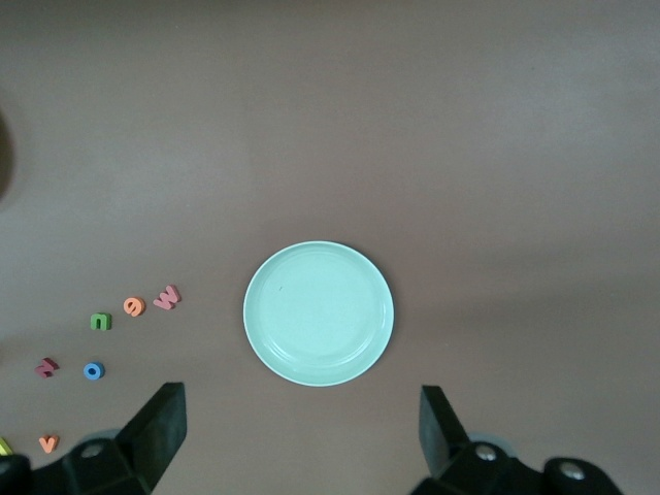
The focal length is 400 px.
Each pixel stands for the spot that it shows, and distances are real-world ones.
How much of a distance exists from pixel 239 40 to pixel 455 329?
0.475 meters

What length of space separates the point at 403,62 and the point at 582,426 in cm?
55.6

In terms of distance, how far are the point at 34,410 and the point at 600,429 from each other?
32.32 inches

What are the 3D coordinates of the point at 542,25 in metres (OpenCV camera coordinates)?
(0.261, -0.278, 0.491)

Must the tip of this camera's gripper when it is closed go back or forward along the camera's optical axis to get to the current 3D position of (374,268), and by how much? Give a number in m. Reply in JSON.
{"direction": "forward", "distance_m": 0.350}

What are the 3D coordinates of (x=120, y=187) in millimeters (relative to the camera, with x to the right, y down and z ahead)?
(-288, -84, 537)

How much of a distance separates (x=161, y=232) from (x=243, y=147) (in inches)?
6.39

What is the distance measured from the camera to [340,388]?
565 millimetres

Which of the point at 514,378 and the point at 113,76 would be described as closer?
the point at 113,76

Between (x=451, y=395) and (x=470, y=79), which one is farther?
(x=451, y=395)

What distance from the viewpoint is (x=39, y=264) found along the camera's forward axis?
21.90 inches

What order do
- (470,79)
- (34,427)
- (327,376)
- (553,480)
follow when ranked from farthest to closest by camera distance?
(34,427) > (327,376) > (470,79) > (553,480)

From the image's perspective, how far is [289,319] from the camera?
21.62 inches

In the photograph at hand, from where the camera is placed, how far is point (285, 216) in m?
0.535

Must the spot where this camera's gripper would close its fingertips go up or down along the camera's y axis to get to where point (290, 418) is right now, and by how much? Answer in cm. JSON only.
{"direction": "down", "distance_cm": 18.4}

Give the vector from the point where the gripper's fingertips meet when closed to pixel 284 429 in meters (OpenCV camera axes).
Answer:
(-0.060, 0.202, 0.413)

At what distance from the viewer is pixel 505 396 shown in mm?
556

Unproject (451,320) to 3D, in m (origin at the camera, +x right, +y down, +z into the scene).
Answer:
(0.162, 0.097, 0.545)

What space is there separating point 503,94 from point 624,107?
15.3 cm

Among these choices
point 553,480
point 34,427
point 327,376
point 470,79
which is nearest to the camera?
point 553,480

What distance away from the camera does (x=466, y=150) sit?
51.4cm

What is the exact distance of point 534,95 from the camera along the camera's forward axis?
50.2cm

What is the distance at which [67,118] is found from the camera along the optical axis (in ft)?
1.730

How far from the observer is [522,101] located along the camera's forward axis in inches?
19.81

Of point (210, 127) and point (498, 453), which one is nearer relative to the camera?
point (498, 453)

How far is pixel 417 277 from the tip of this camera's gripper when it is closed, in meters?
0.396

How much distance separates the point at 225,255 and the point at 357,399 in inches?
10.83
